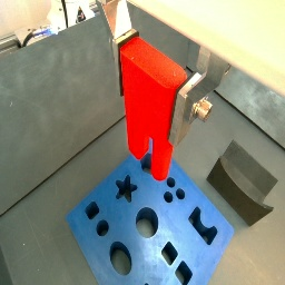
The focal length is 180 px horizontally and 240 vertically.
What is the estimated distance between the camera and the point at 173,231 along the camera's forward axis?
32.2 centimetres

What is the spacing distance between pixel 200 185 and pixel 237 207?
0.281ft

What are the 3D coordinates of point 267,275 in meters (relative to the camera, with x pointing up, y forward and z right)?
(-0.196, 0.344, 0.255)

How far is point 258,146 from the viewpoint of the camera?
494mm

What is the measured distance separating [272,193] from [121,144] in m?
0.39

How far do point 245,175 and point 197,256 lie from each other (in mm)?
225

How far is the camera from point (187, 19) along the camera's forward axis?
74 mm

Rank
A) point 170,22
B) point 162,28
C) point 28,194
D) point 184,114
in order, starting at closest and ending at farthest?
1. point 170,22
2. point 184,114
3. point 28,194
4. point 162,28

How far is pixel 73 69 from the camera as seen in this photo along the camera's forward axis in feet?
1.34

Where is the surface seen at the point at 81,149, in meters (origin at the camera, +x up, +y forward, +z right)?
(-0.012, 0.450, -0.148)

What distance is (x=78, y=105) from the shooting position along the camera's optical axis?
1.396ft

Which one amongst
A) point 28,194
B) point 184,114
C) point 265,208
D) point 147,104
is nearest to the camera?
point 184,114

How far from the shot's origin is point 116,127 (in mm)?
492

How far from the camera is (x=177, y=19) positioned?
0.254ft

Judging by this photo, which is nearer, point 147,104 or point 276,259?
point 147,104

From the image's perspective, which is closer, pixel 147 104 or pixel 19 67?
pixel 147 104

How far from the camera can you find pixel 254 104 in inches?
20.01

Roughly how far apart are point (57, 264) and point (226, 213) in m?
0.37

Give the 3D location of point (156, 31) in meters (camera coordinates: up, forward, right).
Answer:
(0.243, 0.501, 0.050)

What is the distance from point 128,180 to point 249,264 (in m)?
0.28

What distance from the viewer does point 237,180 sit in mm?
428

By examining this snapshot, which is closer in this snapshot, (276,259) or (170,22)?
(170,22)

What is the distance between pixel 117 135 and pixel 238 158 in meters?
0.32
